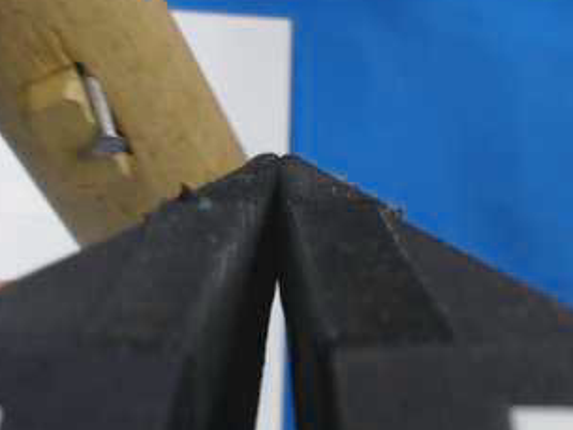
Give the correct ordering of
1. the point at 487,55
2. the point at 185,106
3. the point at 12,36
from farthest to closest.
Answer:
1. the point at 487,55
2. the point at 185,106
3. the point at 12,36

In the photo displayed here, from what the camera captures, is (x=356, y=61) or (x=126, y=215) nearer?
(x=126, y=215)

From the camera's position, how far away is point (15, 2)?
180mm

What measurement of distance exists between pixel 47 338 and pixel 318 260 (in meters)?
0.035

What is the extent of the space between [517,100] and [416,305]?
1.811ft

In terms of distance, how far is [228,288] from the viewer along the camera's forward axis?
11.6cm

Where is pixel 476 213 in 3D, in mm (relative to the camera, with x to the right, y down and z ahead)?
(89, -1, 561)

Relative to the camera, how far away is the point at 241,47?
0.648 metres

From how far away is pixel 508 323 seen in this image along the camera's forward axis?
0.098 m

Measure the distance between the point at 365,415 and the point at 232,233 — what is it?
0.160 ft

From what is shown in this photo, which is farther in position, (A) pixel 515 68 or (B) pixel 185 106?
(A) pixel 515 68

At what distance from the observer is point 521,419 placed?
0.252 ft

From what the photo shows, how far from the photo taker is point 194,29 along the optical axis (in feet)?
2.160

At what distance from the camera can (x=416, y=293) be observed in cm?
10.5

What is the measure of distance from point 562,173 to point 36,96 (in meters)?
0.441

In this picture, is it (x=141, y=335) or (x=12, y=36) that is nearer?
(x=141, y=335)

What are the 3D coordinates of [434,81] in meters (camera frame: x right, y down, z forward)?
(0.080, -0.072, 0.646)

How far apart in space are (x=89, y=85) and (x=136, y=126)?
1.2cm

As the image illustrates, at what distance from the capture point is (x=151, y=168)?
0.203m

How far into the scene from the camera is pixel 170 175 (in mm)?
206

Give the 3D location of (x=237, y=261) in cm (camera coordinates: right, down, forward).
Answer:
(-0.5, 0.5, 12.4)

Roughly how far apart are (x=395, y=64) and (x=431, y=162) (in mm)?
87

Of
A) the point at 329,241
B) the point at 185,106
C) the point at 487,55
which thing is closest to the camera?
the point at 329,241
